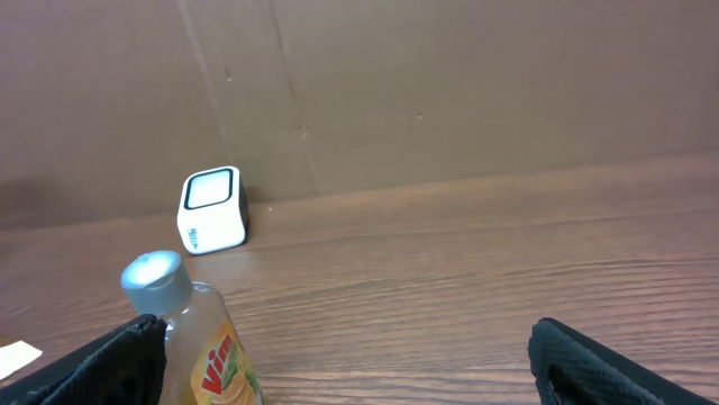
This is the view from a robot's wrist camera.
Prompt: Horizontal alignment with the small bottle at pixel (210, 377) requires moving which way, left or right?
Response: Left

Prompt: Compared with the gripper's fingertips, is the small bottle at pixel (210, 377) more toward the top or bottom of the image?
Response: Bottom

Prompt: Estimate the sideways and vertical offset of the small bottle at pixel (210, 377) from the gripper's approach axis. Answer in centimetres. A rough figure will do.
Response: Left: 9 centimetres / down: 11 centimetres

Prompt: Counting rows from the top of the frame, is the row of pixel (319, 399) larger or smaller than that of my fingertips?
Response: Larger

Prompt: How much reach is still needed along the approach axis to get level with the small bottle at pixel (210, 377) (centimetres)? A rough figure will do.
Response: Around 8 centimetres

